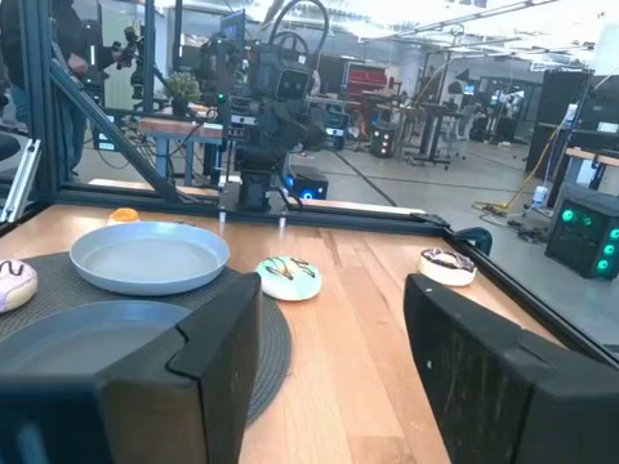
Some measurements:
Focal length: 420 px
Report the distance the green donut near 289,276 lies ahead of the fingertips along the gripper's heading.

around 35.1 cm

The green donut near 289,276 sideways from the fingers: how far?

left 1.2 cm

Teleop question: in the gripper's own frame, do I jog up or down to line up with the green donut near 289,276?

down

